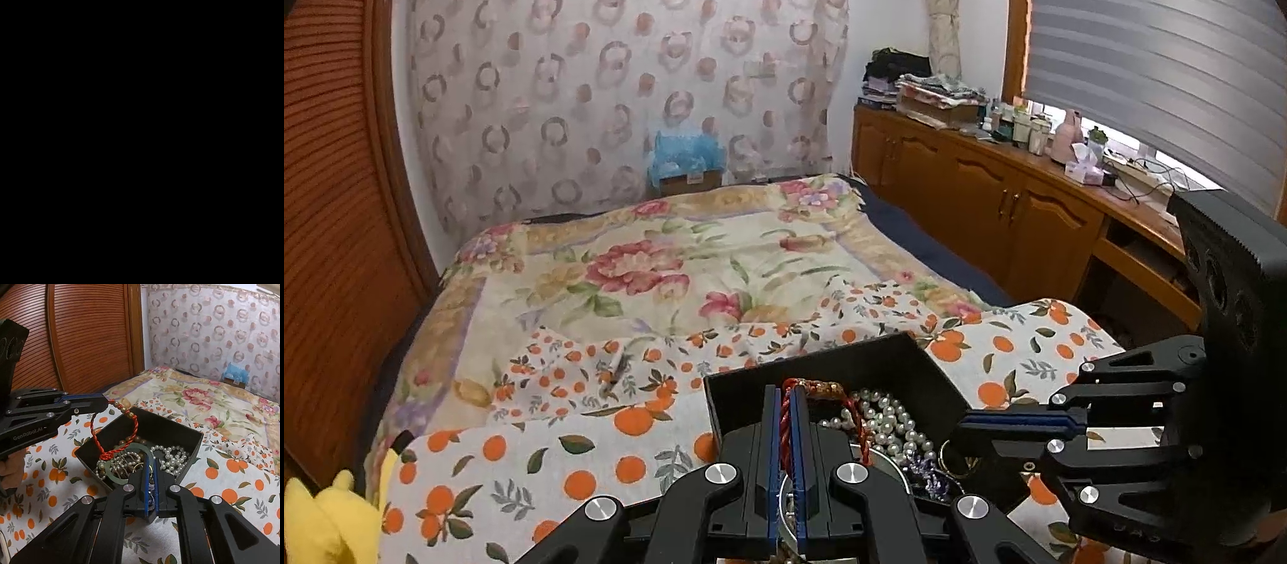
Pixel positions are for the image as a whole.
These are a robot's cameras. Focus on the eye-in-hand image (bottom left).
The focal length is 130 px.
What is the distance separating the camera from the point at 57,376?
0.739 m

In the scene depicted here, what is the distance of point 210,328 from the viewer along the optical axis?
1249 millimetres

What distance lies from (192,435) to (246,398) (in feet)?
3.524

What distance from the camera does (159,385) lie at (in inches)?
42.39

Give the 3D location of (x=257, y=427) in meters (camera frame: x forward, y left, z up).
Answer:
(0.590, -0.730, -0.012)

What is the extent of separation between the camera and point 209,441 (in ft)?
1.777

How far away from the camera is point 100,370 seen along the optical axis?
980 mm

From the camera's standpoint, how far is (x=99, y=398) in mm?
138

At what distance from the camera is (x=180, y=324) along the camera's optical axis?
1447mm

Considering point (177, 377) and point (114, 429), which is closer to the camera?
point (114, 429)

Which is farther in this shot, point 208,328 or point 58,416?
point 208,328

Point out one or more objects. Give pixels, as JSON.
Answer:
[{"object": "open black box", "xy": [197, 444]}, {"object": "red cord bracelet", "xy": [117, 435]}, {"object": "green bangle", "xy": [115, 477]}]

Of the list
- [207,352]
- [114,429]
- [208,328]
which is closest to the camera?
[114,429]

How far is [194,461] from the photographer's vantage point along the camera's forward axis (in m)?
0.194

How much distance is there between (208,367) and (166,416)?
4.887ft

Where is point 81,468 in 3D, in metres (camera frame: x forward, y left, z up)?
(0.209, 0.105, -0.076)

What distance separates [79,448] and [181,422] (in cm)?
54.1

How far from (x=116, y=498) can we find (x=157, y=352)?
227.2 cm
